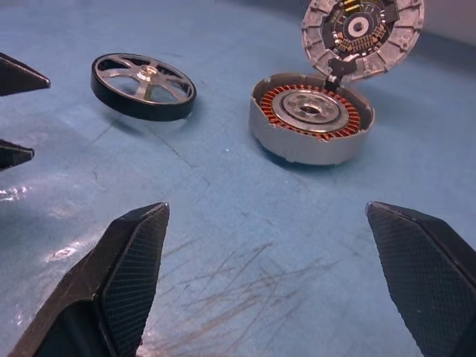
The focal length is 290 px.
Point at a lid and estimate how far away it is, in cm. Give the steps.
Pixel: (355, 40)
Edge pixels: (303, 41), (416, 41)
Apparent size = 416 − 303 = 113 px
Physical size ≈ 9.8 cm
Distance from the camera = focal length × physical size / apparent size = 290 × 9.8 / 113 = 25.2 cm
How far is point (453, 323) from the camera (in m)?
0.064
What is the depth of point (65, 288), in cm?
6.2
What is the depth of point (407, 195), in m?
0.234
